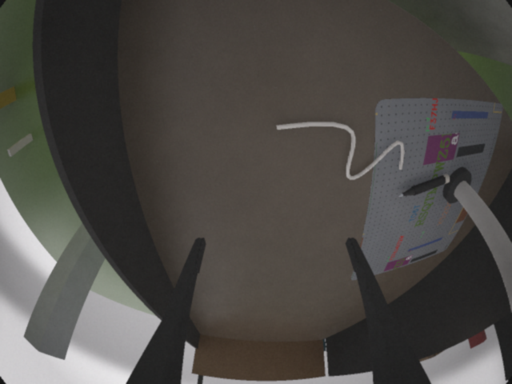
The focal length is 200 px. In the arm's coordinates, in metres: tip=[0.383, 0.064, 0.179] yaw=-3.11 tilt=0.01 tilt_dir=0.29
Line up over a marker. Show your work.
Marker: pixel (426, 185)
Spot straight below the gripper: (272, 142)
Gap right in the picture ≈ 0.303 m
Gap up in the picture ≈ -0.052 m
Picture right, in the arm's axes = (cos(yaw), sin(yaw)) = (cos(-3.11), sin(-3.11)) = (-1.000, -0.032)
Picture up, in the arm's axes = (-sin(yaw), cos(yaw)) = (0.032, -1.000)
Move = gap right × picture right + gap up × picture up = 0.303 × (-1.000, -0.032) + (-0.052) × (0.032, -1.000) = (-0.305, 0.042) m
Target = tip + move = (0.383, 0.064) + (-0.305, 0.042) = (0.078, 0.106) m
Length of the move = √((-0.305)² + 0.042²) = 0.308 m
Already lined up (within 0.02 m)? 0.308 ≥ 0.02, so no
